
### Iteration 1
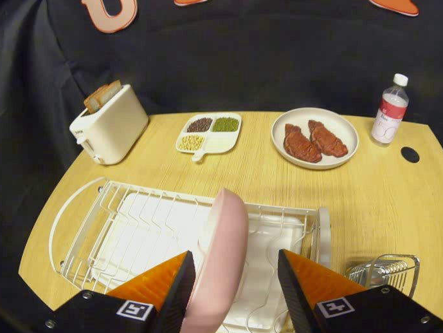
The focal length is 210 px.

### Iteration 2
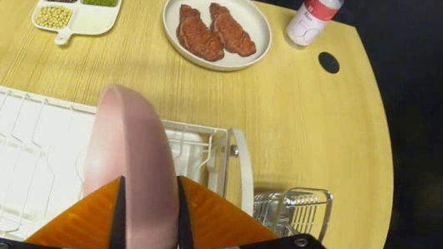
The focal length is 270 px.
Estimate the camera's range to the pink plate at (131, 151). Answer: Somewhere near 12.0 centimetres.
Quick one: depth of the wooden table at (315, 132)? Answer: Looks like 42.5 centimetres.
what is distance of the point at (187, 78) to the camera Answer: Somewhere near 39.1 centimetres.
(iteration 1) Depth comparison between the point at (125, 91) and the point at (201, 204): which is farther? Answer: The point at (125, 91) is further.
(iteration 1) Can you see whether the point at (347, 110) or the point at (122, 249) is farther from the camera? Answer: The point at (347, 110).
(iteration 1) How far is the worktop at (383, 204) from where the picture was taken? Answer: 28.3 centimetres, roughly.
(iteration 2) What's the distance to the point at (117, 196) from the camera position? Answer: It's about 11.8 centimetres away.
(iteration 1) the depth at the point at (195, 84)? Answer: I'd estimate 60.1 centimetres.
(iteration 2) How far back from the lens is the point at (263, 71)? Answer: Somewhere near 43.9 centimetres.
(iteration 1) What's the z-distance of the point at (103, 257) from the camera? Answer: Roughly 32.3 centimetres.
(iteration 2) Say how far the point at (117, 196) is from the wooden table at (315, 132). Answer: About 36.6 centimetres, straight-line.
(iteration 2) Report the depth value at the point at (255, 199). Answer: 33.3 centimetres.
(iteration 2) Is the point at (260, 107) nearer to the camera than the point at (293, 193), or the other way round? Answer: That's the point at (293, 193).
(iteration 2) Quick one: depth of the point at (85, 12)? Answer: The point at (85, 12) sits about 36.8 centimetres away.
